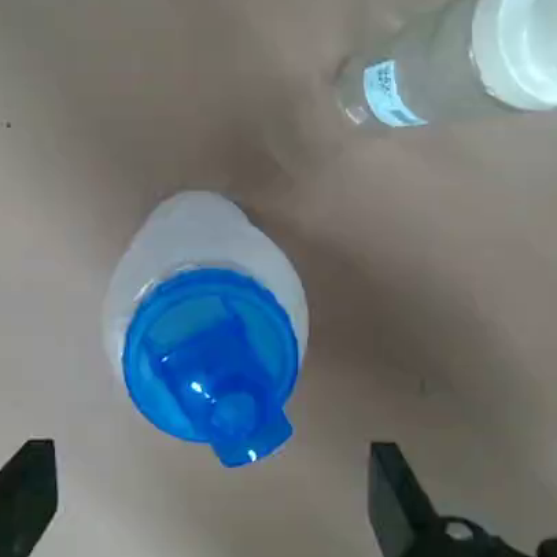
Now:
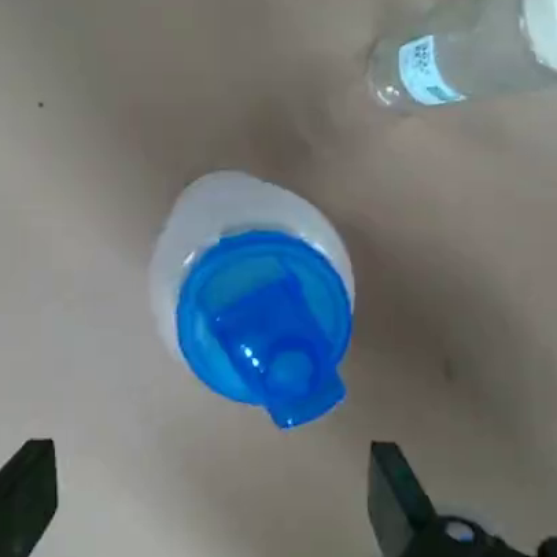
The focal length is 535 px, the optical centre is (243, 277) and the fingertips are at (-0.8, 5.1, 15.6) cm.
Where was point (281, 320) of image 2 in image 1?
[227, 361]
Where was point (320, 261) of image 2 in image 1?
[267, 301]
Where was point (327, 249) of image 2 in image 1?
[276, 286]
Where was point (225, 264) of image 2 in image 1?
[171, 304]
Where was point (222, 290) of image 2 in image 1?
[168, 329]
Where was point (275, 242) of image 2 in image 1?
[217, 279]
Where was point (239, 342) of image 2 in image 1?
[184, 381]
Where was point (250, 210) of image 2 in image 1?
[202, 246]
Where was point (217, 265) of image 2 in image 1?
[159, 305]
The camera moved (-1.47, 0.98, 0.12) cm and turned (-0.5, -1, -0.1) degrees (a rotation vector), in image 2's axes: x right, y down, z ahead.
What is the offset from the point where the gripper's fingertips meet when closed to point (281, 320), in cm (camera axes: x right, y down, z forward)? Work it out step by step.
Match in image 1: (227, 361)
Lens distortion: small
Corrected for the turn = (227, 361) rotated by (0.5, 1, 0.1) degrees = (236, 356)
Parallax in x = 236 - 281 = -45 px
Pixels from centre = 236 - 243 = -7 px
Depth = (focal length * move right - pixels from centre * move ahead) / parallax = (535 * (-1.47) - (-7) * 0.12) / (-45) = (-786.45 - (-0.84)) / (-45) = -785.61 / (-45) = 17.5 cm
Right of the camera = (x - centre x) * depth / focal length = (281 - 243) * 17.5 / 535 = 1.2 cm
Down from the camera = (y - centre y) * depth / focal length = (320 - 277) * 17.5 / 535 = 1.4 cm
From the fingertips = (right, down, depth) - fingertips = (1.2, 1.4, 17.5) - (-0.8, 5.1, 15.6) = (2.0, -3.7, 1.9) cm
Between the fingers? no
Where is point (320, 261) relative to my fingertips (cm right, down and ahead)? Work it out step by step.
Match in image 1: (267, 301)
Lens distortion: small
Corrected for the turn = (267, 301) rotated by (0.5, 1, 0.1) degrees = (276, 296)
Parallax in x = 276 - 320 = -44 px
Pixels from centre = 276 - 243 = 33 px
Depth = (focal length * move right - pixels from centre * move ahead) / parallax = (535 * (-1.47) - 33 * 0.12) / (-44) = (-786.45 - 3.96) / (-44) = -790.41 / (-44) = 18.0 cm
Right of the camera = (x - centre x) * depth / focal length = (320 - 243) * 18.0 / 535 = 2.6 cm
Down from the camera = (y - centre y) * depth / focal length = (261 - 277) * 18.0 / 535 = -0.5 cm
From the fingertips = (right, down, depth) - fingertips = (2.6, -0.5, 18.0) - (-0.8, 5.1, 15.6) = (3.4, -5.6, 2.4) cm
Between the fingers? no
